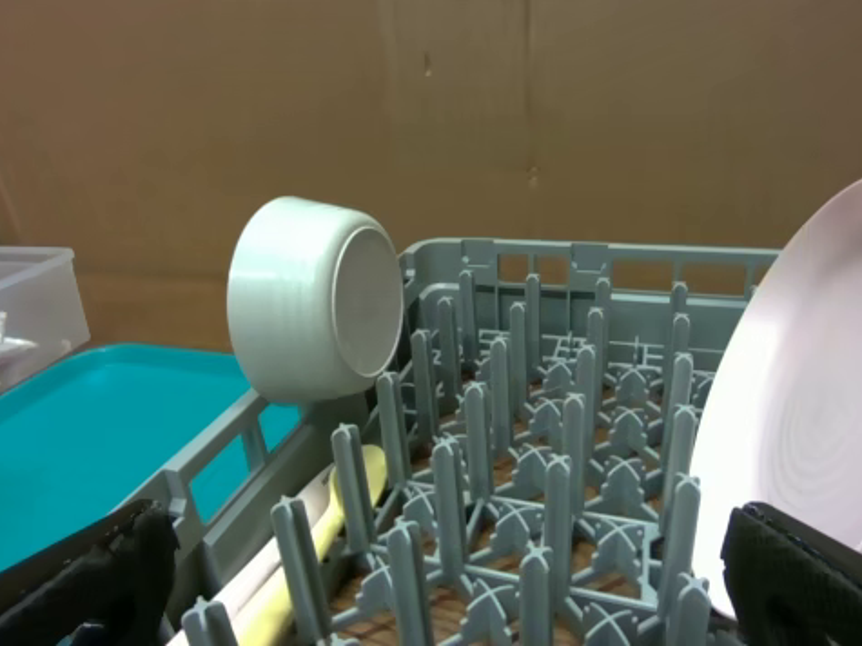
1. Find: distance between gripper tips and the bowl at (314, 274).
20.4 centimeters
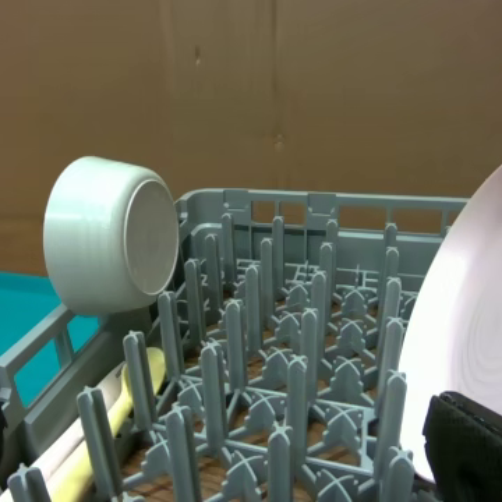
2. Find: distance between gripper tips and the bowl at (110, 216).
20.4 centimeters
